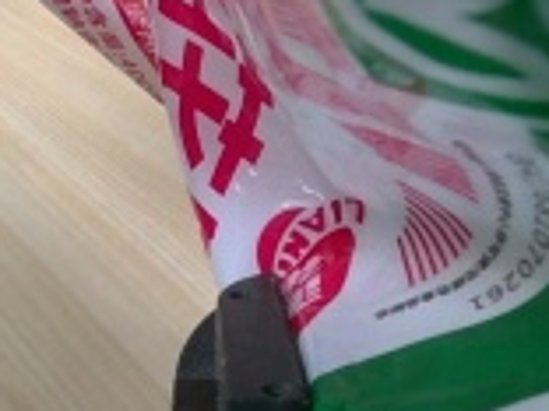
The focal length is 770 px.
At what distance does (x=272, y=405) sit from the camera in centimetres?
7.9

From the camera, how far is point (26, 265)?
285 mm

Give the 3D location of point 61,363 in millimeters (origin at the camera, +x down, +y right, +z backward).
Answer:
(53, -72, -249)

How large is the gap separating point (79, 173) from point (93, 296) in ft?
0.217

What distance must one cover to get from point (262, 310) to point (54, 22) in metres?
0.335

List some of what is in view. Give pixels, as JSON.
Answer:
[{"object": "bag", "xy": [529, 187]}]

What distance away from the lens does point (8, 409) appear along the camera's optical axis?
24.2cm

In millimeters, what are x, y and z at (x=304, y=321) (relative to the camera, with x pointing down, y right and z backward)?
(14, 3, -92)

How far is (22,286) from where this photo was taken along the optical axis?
0.912 ft

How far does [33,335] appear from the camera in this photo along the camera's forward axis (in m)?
0.261

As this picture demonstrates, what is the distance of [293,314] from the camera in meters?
0.094

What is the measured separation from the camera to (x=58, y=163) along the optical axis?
0.320 meters

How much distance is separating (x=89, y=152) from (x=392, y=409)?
26.3 centimetres

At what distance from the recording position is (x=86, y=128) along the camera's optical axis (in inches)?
12.99
